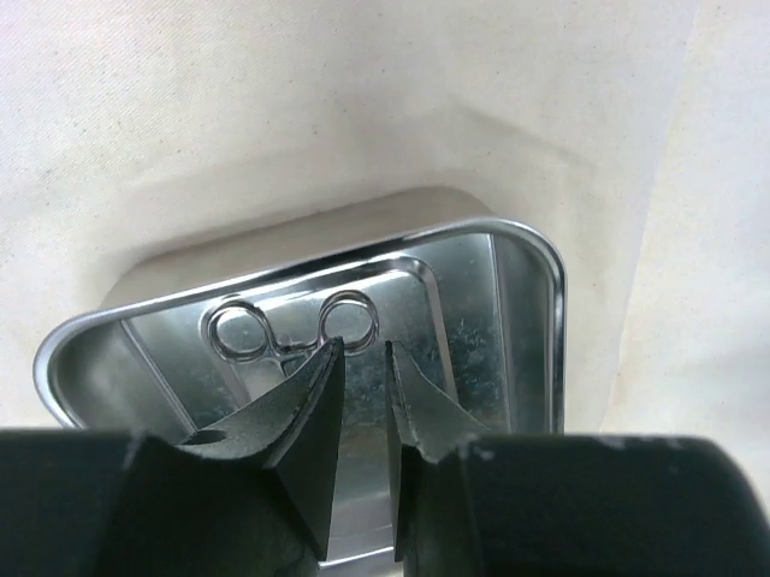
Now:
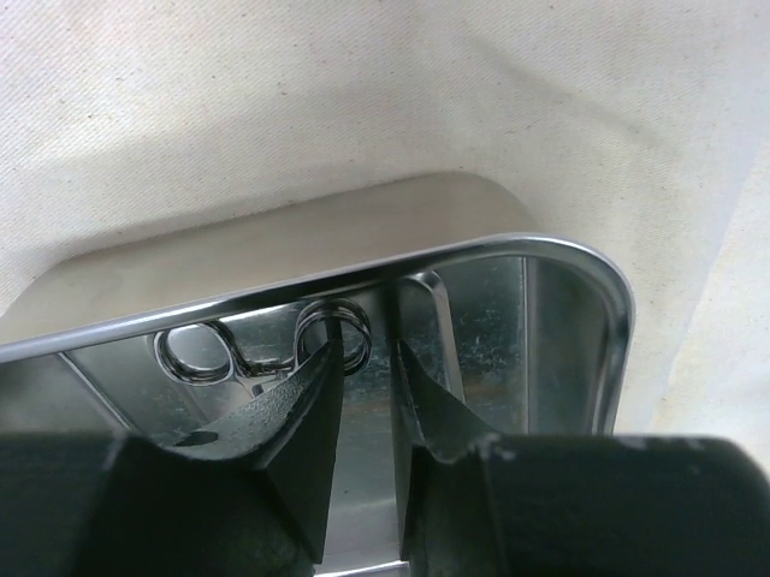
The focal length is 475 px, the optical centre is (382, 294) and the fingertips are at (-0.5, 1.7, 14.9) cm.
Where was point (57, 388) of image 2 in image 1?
[125, 362]
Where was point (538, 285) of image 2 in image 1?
[504, 270]
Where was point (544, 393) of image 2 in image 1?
[518, 371]
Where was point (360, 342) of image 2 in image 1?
[369, 324]
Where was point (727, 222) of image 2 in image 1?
[643, 222]
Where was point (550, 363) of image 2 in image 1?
[520, 338]
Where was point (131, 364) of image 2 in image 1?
[183, 345]
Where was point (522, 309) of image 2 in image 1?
[496, 293]
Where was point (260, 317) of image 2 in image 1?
[290, 300]
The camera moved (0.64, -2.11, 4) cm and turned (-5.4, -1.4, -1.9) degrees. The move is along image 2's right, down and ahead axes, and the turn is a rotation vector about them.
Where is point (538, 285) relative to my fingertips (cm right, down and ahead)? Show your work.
Match in image 1: (504, 270)
Lens distortion: small
Without the rotation = (504, 270) rotated by (5.4, 1.4, 1.9) degrees = (519, 229)
Shift in y = 229 - 285 = -56 px
Pixels from centre = 229 - 294 = -65 px
Depth = (focal length · move down - pixels from centre · move ahead) / shift = (475 · (-2.11) - (-65) · 4) / (-56) = (-1002.25 - (-260)) / (-56) = -742.25 / (-56) = 13.3 cm
Right of the camera = (x - centre x) · depth / focal length = (538 - 382) · 13.3 / 475 = 4.4 cm
Down from the camera = (y - centre y) · depth / focal length = (285 - 294) · 13.3 / 475 = -0.3 cm
Offset = (right, down, depth) - fingertips = (4.4, -0.3, 13.3) - (-0.5, 1.7, 14.9) = (4.9, -2.0, -1.6) cm
Between the fingers? no
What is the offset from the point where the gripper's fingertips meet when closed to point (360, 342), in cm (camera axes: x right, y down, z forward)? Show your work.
Match in image 1: (369, 324)
Lens distortion: small
Without the rotation = (369, 324) rotated by (5.4, 1.4, 1.9) degrees = (380, 279)
Shift in y = 279 - 342 = -63 px
Pixels from centre = 279 - 294 = -15 px
Depth = (focal length · move down - pixels from centre · move ahead) / shift = (475 · (-2.11) - (-15) · 4) / (-63) = (-1002.25 - (-60)) / (-63) = -942.25 / (-63) = 15.0 cm
Right of the camera = (x - centre x) · depth / focal length = (360 - 382) · 15.0 / 475 = -0.7 cm
Down from the camera = (y - centre y) · depth / focal length = (342 - 294) · 15.0 / 475 = 1.5 cm
Offset = (right, down, depth) - fingertips = (-0.7, 1.5, 15.0) - (-0.5, 1.7, 14.9) = (-0.2, -0.2, 0.1) cm
Between the fingers? yes
